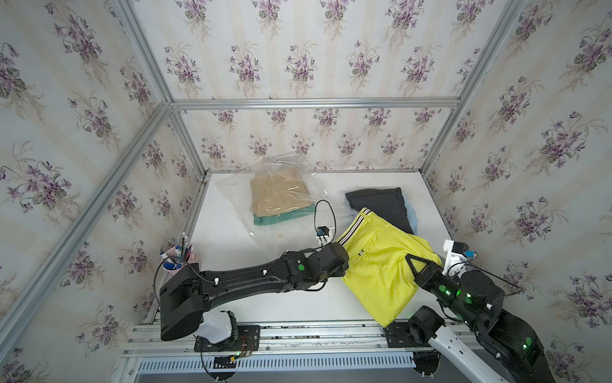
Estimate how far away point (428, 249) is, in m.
0.627
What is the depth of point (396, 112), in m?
1.042
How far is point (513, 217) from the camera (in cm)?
76.4
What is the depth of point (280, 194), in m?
0.999
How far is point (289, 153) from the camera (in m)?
1.188
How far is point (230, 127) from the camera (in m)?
1.073
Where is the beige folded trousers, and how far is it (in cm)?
(280, 191), 100.3 cm
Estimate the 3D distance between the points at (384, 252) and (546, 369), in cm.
37.1
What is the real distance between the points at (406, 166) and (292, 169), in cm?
63.2
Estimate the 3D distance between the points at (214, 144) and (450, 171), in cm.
112.2
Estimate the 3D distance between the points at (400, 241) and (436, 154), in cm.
70.8
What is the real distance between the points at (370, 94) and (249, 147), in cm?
61.1
